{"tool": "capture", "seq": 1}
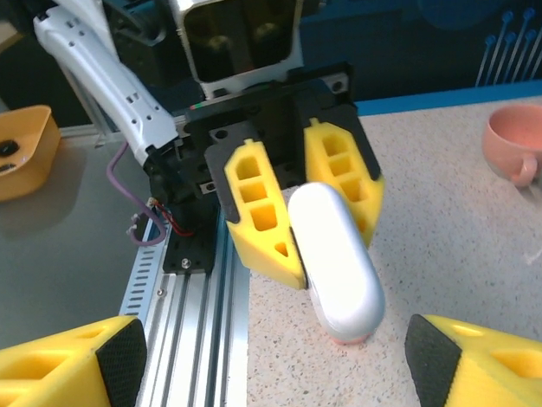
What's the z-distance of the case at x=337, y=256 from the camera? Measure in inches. 4.6in
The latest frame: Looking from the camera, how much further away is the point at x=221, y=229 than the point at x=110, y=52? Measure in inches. 4.8in
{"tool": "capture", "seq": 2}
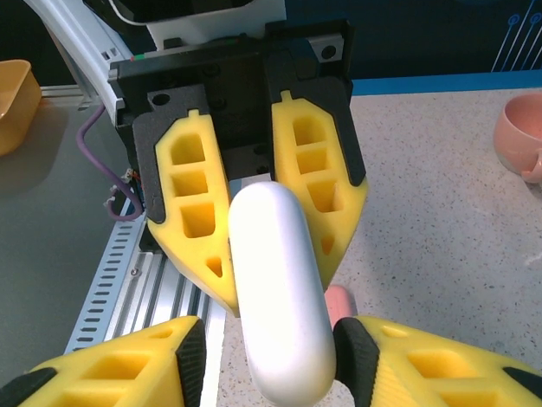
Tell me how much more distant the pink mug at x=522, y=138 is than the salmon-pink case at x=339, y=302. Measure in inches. 2.8in
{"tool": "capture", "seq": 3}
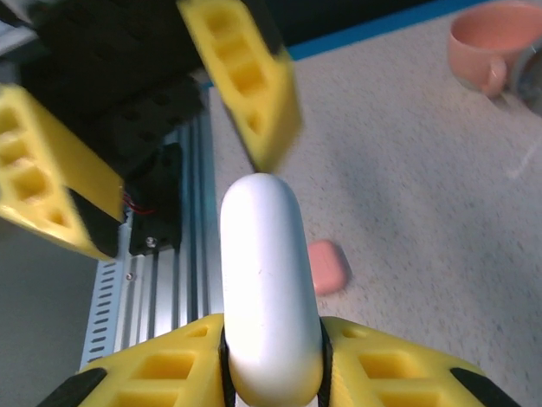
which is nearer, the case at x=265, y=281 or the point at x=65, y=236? The case at x=265, y=281
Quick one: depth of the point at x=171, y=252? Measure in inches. 17.2in
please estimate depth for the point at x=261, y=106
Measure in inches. 4.1in
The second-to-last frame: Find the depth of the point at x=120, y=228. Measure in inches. 18.3in
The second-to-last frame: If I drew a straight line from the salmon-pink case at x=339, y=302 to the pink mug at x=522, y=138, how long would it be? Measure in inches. 12.4in
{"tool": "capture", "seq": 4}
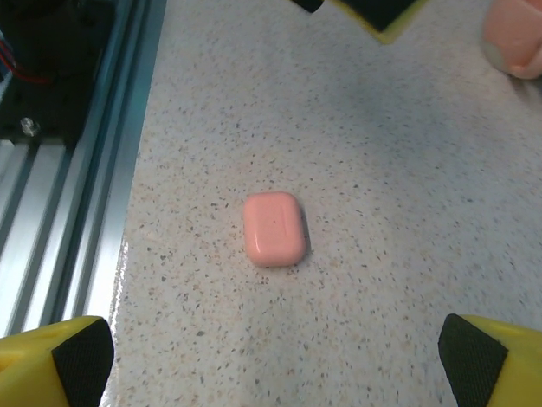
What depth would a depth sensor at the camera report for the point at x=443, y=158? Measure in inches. 12.8in
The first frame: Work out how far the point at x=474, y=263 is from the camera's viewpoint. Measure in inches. 16.7in
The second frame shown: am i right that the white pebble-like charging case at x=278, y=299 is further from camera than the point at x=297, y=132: No
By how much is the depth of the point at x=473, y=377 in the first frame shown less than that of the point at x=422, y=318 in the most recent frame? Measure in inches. 7.3in
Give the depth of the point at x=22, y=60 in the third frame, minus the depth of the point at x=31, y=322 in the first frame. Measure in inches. -12.5in
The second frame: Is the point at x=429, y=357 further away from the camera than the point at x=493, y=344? No
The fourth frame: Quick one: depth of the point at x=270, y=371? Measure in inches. 8.7in
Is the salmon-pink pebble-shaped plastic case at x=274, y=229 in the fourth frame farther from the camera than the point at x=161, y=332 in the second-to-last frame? No
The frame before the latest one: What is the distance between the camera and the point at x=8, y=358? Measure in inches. 15.7in
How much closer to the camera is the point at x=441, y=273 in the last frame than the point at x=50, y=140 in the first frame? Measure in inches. 16.8in
